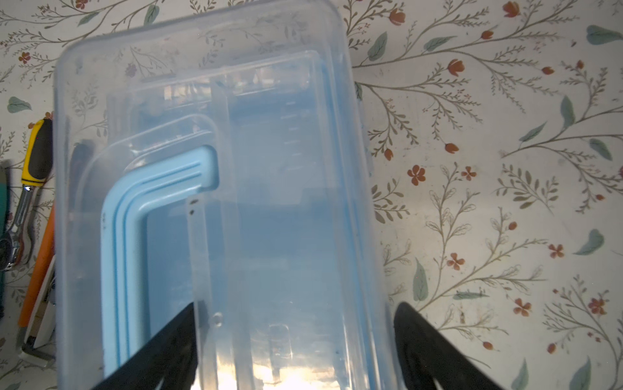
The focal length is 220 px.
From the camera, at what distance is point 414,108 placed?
0.690 feet

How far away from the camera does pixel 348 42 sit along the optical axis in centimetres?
22.1

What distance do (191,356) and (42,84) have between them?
35.4cm

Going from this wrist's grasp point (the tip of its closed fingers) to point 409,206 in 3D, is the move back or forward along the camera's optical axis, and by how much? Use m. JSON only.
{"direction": "forward", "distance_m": 0.108}

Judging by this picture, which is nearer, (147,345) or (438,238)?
(147,345)

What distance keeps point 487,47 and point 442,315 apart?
0.783 ft

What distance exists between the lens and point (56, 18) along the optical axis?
0.845 feet

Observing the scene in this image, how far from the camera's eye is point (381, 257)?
199 millimetres

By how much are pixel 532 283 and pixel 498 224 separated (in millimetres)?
52

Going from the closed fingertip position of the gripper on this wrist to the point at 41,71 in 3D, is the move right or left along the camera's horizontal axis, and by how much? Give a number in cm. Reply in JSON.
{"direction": "left", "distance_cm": 30.1}

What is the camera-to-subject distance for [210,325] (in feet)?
0.454

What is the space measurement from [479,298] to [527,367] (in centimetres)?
6.1

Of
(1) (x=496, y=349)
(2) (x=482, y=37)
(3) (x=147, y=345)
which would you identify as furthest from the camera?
(2) (x=482, y=37)

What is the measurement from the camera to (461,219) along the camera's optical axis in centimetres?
19.8

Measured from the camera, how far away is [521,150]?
19.8 centimetres

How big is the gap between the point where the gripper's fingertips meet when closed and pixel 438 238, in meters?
0.164

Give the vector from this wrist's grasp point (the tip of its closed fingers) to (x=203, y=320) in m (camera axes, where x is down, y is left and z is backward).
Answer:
(0.027, 0.060, -0.043)

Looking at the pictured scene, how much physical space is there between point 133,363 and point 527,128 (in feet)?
1.006

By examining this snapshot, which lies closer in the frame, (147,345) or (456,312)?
(147,345)

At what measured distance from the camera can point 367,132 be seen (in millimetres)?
212

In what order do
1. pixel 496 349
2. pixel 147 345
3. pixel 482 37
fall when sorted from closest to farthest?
pixel 147 345 < pixel 496 349 < pixel 482 37

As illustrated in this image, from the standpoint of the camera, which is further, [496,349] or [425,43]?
[425,43]

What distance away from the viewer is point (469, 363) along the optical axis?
0.202ft

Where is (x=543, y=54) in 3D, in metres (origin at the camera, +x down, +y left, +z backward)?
(-0.118, -0.228, -0.204)

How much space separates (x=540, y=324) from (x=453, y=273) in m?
0.077

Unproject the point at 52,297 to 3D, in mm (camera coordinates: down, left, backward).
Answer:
(101, 248, -218)

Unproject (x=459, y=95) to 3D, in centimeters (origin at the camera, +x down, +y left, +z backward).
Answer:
(-8.4, -15.2, -20.7)
